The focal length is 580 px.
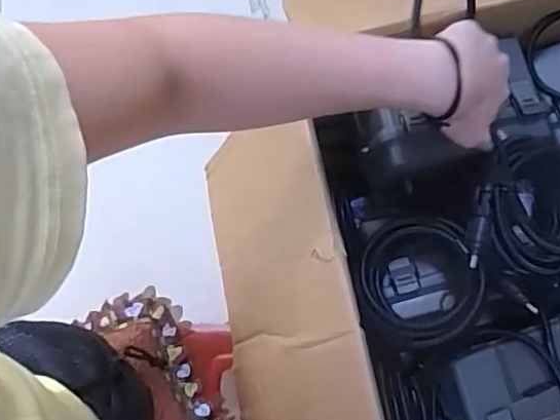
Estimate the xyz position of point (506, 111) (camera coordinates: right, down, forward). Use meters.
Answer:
(0.207, -0.091, 0.515)

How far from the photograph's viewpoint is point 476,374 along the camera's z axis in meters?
0.492

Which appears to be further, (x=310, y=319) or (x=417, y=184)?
(x=417, y=184)

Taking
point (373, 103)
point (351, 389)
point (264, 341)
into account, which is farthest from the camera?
point (264, 341)

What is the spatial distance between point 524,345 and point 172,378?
1.070 feet

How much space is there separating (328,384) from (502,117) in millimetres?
284

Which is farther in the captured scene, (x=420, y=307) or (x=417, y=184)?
(x=417, y=184)

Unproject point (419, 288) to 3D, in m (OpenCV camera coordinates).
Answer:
(0.126, 0.071, 0.513)

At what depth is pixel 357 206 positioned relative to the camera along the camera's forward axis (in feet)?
2.097

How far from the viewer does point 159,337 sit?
564mm

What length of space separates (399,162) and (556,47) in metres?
0.222

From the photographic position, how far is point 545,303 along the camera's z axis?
515 millimetres

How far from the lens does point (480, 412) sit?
0.483 meters

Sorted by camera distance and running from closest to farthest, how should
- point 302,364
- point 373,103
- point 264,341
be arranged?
point 373,103
point 302,364
point 264,341

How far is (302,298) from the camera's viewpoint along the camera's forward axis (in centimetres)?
49.9

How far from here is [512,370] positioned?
0.500m

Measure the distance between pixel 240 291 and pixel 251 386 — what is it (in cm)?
9.9

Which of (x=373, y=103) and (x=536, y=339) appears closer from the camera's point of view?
(x=373, y=103)

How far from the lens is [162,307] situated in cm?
57.2

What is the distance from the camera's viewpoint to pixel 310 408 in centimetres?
49.4

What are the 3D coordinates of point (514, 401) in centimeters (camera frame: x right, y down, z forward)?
(20.4, 16.7, 48.6)

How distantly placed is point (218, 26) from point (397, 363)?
0.324 metres

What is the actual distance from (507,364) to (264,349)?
8.82 inches
